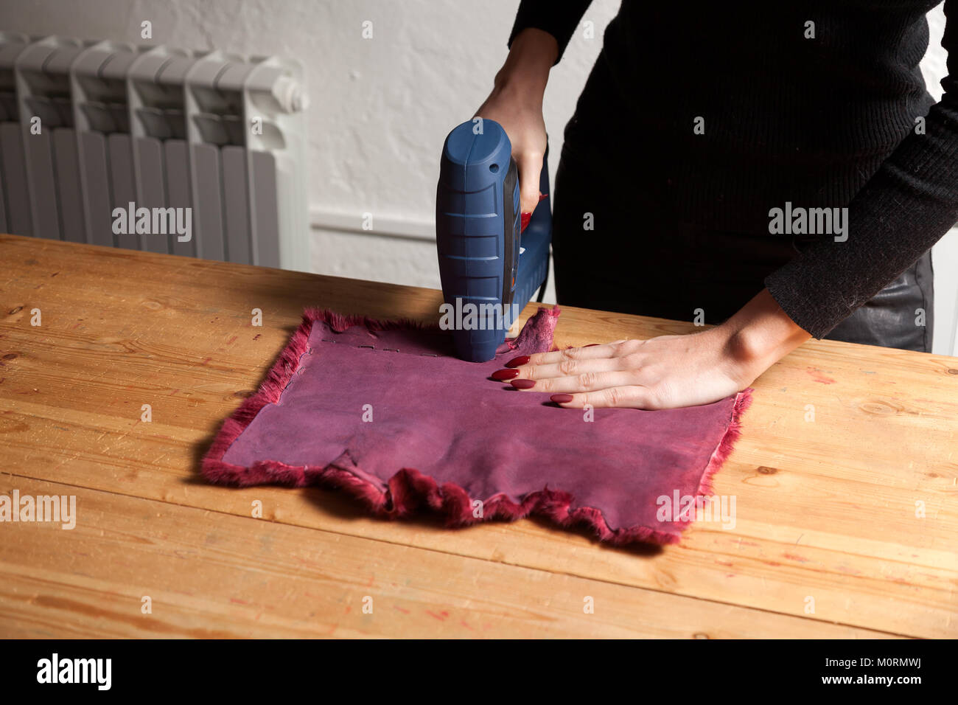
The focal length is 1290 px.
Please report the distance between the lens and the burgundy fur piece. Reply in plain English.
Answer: Looking through the camera, the burgundy fur piece is about 79.2 cm away.
